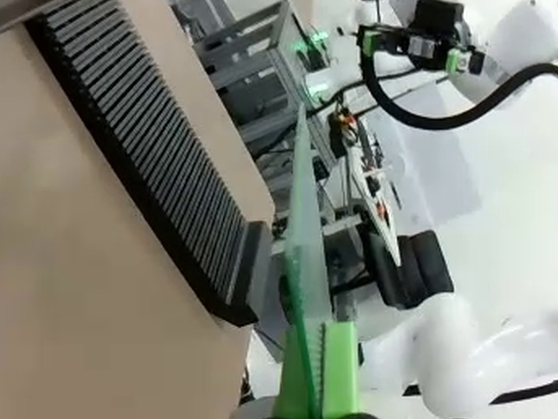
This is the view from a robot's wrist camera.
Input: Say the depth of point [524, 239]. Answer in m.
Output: Its depth is about 3.922 metres.
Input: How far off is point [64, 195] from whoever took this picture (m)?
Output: Roughly 0.484 metres.
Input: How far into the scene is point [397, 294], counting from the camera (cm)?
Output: Maybe 320.9 centimetres.
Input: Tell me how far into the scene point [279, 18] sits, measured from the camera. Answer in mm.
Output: I'd estimate 2495 millimetres.
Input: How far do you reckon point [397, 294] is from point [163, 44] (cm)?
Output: Close to 266.1 centimetres.
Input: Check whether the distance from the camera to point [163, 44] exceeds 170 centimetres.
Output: No
